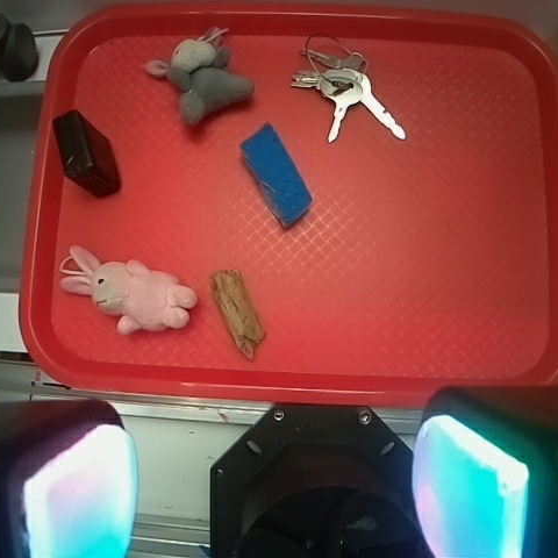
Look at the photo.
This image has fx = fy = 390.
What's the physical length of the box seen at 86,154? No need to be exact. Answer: 6 centimetres
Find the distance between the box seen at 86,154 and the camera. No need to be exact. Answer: 26 centimetres
